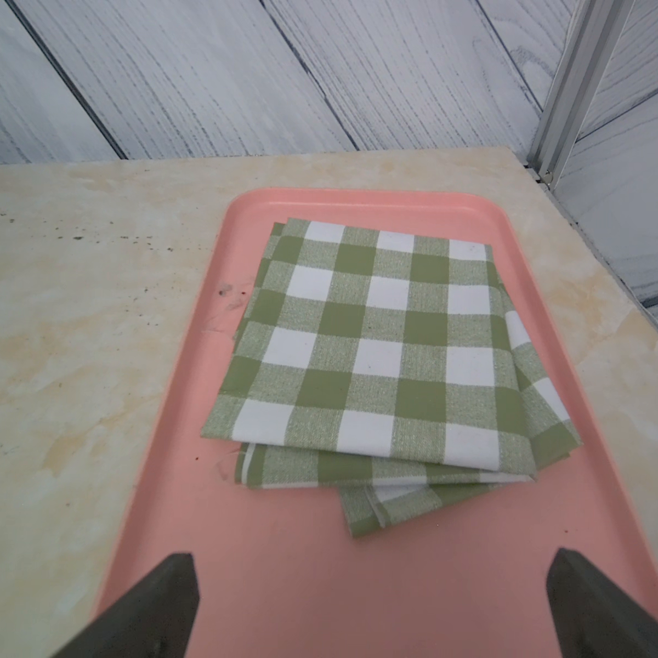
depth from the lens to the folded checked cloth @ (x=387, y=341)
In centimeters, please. 20.0 centimeters
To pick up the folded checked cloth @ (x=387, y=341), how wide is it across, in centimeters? 17.3 centimeters
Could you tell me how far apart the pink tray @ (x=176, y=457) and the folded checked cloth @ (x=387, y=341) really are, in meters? 0.116 meters
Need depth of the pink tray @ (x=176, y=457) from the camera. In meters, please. 0.176 meters
